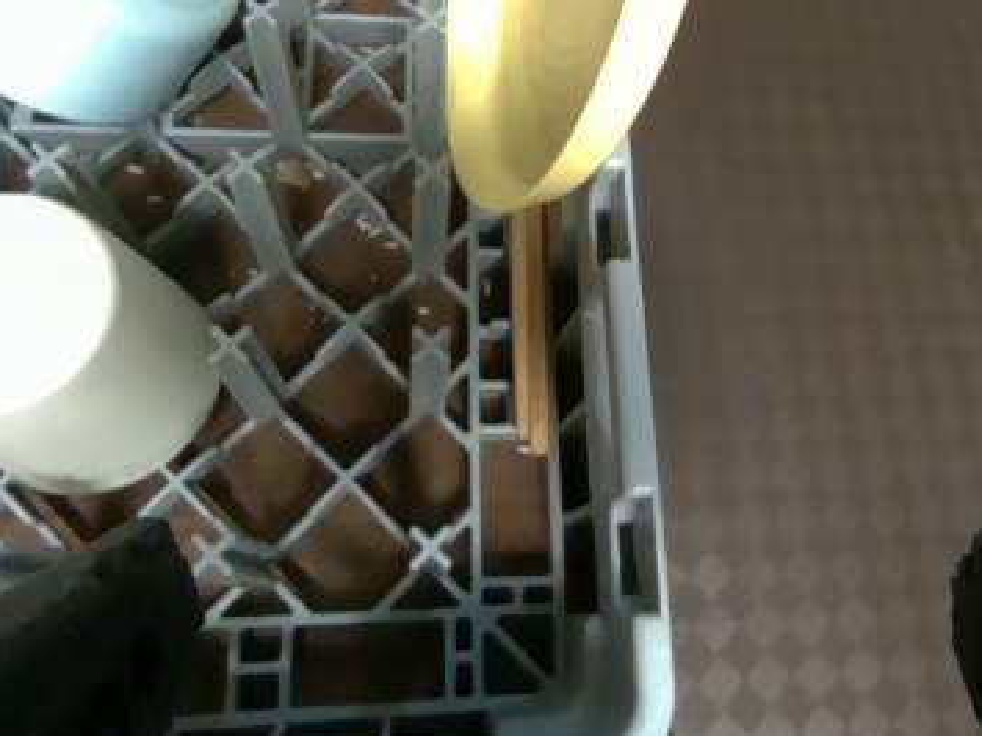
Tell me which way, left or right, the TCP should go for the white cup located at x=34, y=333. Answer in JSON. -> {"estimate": "left"}
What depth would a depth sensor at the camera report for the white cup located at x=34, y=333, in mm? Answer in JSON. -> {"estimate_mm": 218}
